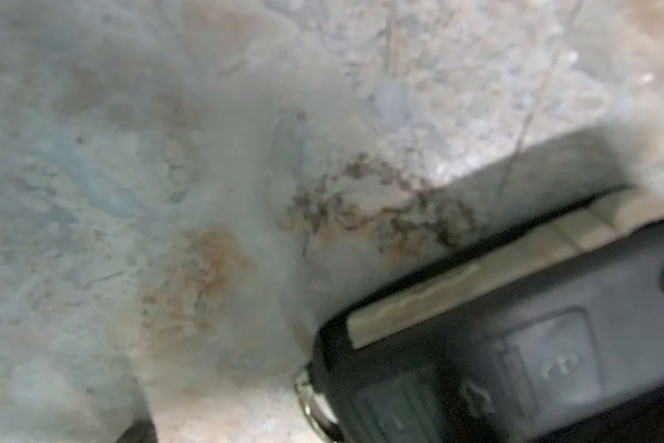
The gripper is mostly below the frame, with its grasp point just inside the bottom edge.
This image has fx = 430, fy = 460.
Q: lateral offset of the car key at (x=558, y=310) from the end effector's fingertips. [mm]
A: 38 millimeters right
